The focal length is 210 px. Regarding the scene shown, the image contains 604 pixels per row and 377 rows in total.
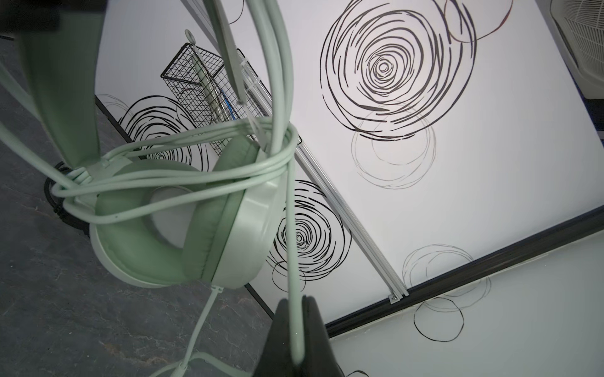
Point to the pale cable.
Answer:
[289, 209]

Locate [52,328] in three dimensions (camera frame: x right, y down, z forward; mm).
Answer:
(-397, 216, 344)

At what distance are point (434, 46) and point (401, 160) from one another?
0.774 feet

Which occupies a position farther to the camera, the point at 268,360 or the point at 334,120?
the point at 334,120

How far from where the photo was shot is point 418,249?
59.5cm

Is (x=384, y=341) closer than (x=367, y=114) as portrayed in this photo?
No

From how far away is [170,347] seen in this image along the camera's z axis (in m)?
0.455

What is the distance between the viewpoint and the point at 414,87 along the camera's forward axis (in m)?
0.484

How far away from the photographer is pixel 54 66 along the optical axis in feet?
0.345

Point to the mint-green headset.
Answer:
[170,228]

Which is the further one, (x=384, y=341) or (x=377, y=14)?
(x=384, y=341)

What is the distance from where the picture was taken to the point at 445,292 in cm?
58.2

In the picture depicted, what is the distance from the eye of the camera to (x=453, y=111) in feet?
1.577

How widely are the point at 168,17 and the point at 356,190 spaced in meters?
0.674

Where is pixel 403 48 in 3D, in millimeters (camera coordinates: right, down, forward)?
(241, -289, 468)

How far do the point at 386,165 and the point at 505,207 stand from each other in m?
0.297

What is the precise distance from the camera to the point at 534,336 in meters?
0.404

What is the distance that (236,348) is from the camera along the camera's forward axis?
0.570 meters

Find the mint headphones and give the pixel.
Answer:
(170, 248)

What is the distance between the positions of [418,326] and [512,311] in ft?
0.651
